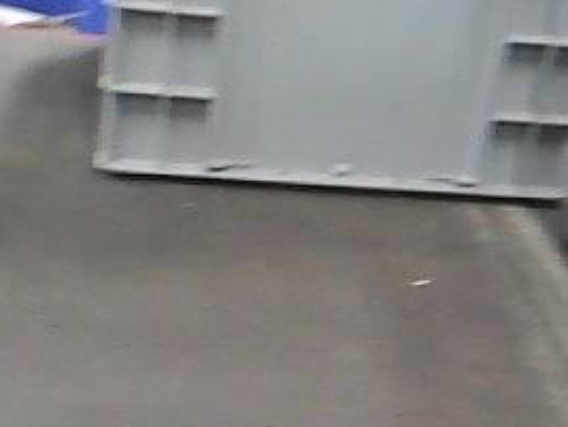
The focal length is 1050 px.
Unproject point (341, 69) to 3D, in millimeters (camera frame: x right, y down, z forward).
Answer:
(46, -116, 846)

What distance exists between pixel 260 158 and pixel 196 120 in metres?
0.062

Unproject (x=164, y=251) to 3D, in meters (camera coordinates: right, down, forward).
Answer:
(-0.082, 0.026, 0.718)

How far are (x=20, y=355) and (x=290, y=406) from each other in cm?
14.6

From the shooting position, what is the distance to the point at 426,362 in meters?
0.600

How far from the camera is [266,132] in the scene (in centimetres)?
85.6

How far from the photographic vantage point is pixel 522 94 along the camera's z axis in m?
0.864

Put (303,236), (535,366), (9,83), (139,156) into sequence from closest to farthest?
(535,366), (303,236), (139,156), (9,83)

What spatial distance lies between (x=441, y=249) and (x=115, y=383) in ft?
1.029

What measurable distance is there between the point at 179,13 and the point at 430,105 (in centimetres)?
21.6

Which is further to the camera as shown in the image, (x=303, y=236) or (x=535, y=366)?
(x=303, y=236)

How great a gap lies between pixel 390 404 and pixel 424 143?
0.365 metres

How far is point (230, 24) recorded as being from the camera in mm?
826

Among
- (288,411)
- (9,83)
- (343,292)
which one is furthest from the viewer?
(9,83)

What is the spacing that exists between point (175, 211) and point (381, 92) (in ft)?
0.651

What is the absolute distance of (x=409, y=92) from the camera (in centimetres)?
85.8

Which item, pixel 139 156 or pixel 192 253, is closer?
pixel 192 253

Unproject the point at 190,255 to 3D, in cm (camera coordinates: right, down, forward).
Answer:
(-6.4, 2.9, 71.5)

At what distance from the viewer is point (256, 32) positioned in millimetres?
831

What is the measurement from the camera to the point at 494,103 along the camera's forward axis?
0.864m

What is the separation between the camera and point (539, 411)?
0.557 metres

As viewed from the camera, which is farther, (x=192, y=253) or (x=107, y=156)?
(x=107, y=156)

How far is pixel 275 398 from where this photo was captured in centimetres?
54.3
